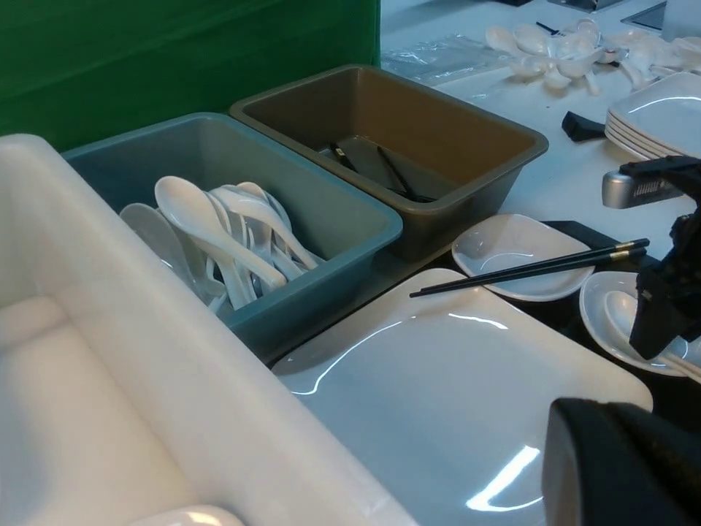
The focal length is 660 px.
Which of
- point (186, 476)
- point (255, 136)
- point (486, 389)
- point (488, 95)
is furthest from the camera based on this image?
point (488, 95)

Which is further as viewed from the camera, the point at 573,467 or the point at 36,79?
the point at 36,79

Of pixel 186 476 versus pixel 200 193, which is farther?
pixel 200 193

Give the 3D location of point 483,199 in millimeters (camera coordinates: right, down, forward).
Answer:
(136, -65, 676)

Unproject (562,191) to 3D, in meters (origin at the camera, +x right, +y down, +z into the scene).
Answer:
(0.257, -0.087, 0.802)

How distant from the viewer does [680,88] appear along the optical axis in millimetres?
979

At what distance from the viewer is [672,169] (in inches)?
19.17

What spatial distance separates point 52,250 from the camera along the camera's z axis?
1.788 feet

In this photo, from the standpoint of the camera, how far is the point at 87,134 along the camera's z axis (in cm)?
66.5

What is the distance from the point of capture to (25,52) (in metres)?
0.582

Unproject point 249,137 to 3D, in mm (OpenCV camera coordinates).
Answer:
(-107, -132, 697)

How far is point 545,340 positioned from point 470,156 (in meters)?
0.284

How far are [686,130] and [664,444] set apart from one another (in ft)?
3.002

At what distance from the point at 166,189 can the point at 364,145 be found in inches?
13.61

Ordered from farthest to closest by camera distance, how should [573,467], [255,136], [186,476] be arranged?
[255,136]
[186,476]
[573,467]

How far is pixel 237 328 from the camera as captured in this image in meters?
0.468

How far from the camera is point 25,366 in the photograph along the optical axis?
20.91 inches

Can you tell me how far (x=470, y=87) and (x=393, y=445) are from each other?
28.34 inches

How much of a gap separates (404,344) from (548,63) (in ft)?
2.393

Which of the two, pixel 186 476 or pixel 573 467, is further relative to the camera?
pixel 186 476

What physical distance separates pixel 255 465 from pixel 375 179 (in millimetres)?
505

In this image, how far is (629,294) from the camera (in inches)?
24.42

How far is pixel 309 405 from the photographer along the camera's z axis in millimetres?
511
